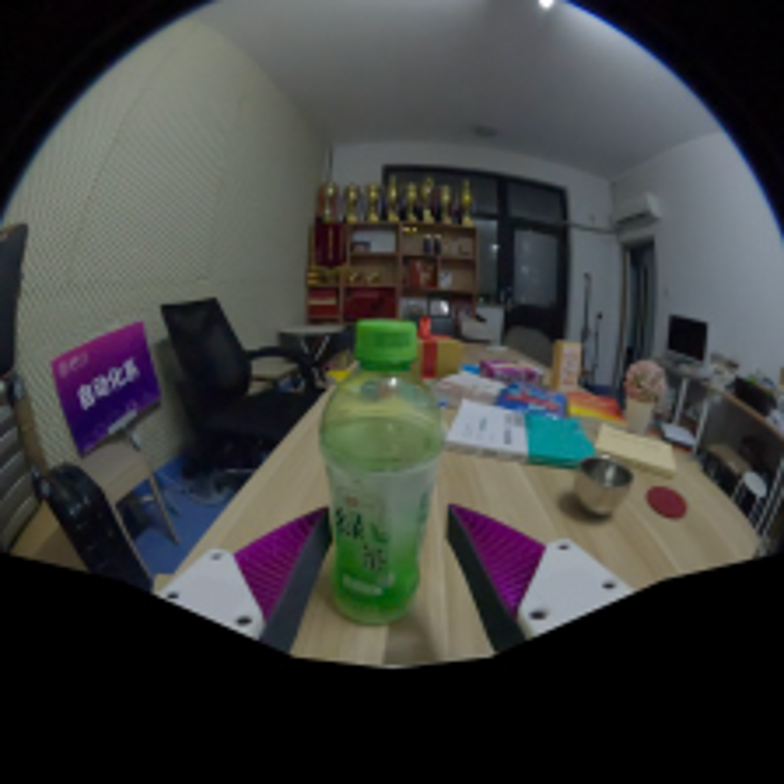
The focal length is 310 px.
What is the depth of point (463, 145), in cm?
237.2
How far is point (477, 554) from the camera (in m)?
0.099
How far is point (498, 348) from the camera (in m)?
1.511
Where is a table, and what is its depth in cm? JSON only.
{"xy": [264, 491], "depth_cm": 33.9}
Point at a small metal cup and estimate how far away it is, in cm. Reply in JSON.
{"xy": [603, 488], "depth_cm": 26.6}
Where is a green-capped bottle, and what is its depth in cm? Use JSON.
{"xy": [383, 481], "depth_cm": 14.1}
